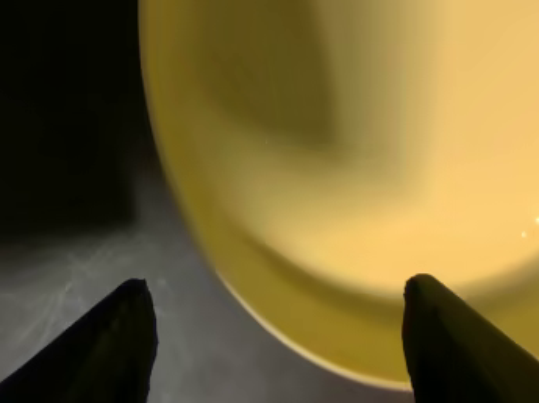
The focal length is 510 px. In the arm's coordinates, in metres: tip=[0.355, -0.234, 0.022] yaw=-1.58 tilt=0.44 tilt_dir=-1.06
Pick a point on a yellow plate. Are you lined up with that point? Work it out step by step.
Yellow plate: pixel (455, 21)
Going straight down, the gripper lands at: (252, 289)
Error right in the picture ~ 0.058 m
Error up in the picture ~ 0.051 m
Picture right, in the arm's axes = (cos(yaw), sin(yaw)) = (cos(-1.58), sin(-1.58)) = (-0.009, -1.000)
Picture up, in the arm's axes = (-sin(yaw), cos(yaw)) = (1.000, -0.009)
Move = error right * picture right + error up * picture up = 0.058 * (-0.009, -1.000) + 0.051 * (1.000, -0.009) = (0.050, -0.058) m
Goal = tip + move = (0.355, -0.234) + (0.050, -0.058) = (0.405, -0.292) m
Length of the move = sqrt(0.050**2 + (-0.058)**2) = 0.077 m
Lined up (within 0.02 m)? 0.077 >= 0.02, so no
